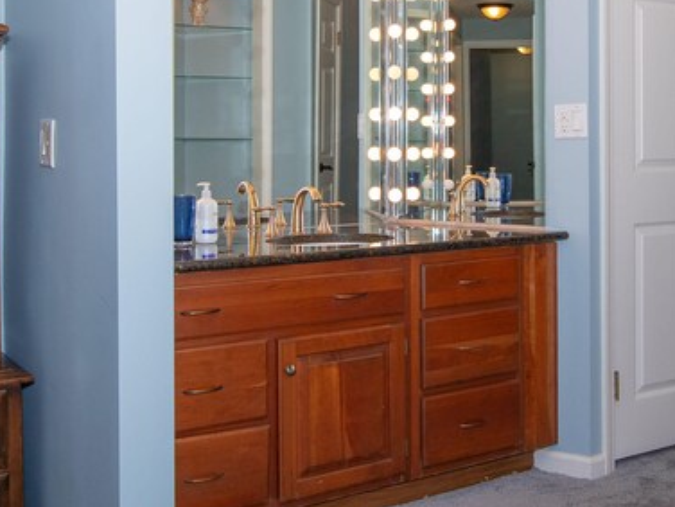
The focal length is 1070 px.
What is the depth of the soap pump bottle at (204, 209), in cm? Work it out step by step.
Opposite edges: (206, 181), (205, 244)
Physical span ≈ 17.5 cm
Span in pixels = √((206 − 205)² + (244 − 181)²) = 63 px
Depth = focal length × physical span ÷ span in pixels = 1070 × 17.5 ÷ 63 = 297.2 cm
